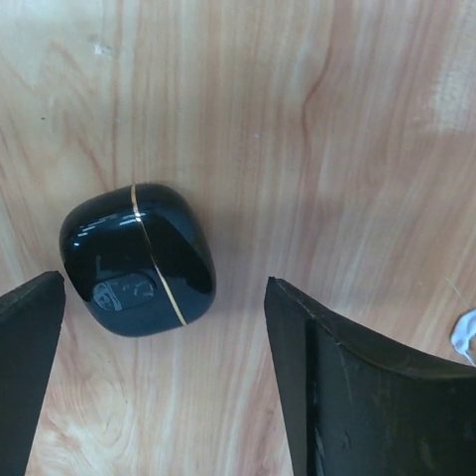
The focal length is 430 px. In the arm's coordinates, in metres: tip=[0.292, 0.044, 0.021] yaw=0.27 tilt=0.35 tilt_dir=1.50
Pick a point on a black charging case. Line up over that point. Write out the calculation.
Black charging case: pixel (135, 253)
Spot straight below the gripper: (162, 287)
Offset right in the image ≈ -0.008 m
Offset up in the image ≈ 0.023 m
Image right, in the arm's axes = (cos(yaw), sin(yaw)) = (cos(0.27), sin(0.27)) = (0.964, 0.267)
Image up, in the arm's axes = (-sin(yaw), cos(yaw)) = (-0.267, 0.964)
Move = offset right × image right + offset up × image up = -0.008 × (0.964, 0.267) + 0.023 × (-0.267, 0.964) = (-0.014, 0.020) m
Goal = tip + move = (0.292, 0.044) + (-0.014, 0.020) = (0.278, 0.064) m
Distance to move = √((-0.014)² + 0.020²) = 0.024 m
Lined up to begin with (within 0.02 m)? 0.024 ≥ 0.02, so no
